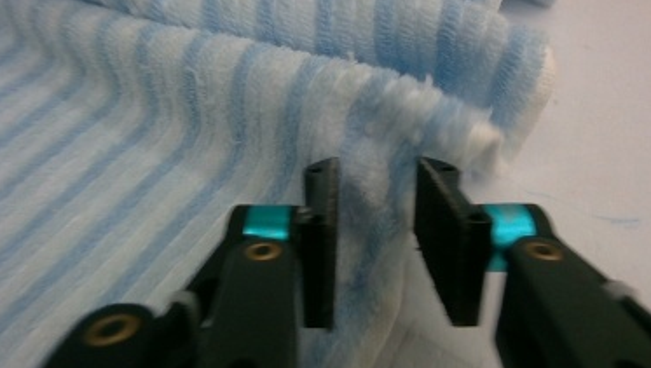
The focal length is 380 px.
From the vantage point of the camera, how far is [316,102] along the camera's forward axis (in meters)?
0.101

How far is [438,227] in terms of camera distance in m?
0.080

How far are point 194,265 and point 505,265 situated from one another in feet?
0.230

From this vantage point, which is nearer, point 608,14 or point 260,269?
point 260,269

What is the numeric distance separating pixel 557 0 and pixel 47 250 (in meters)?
0.219

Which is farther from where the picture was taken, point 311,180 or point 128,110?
point 128,110

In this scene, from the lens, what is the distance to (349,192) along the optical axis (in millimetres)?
96

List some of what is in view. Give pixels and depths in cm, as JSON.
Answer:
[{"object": "towel", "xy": [187, 100], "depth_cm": 11.6}]

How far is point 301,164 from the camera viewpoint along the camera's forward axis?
103 millimetres

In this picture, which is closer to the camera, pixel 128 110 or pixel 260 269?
pixel 260 269

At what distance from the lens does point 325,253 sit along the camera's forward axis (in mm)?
71

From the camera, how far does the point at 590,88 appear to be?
0.143 meters

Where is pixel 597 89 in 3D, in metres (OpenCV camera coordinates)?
(0.106, -0.037, 0.143)

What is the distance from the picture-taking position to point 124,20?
127mm

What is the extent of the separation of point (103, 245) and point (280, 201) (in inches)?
1.81

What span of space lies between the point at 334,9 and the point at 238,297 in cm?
9.2

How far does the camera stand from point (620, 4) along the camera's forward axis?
16.9 cm

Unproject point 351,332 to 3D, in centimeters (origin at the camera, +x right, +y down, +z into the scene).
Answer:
(0.6, 3.3, 8.4)
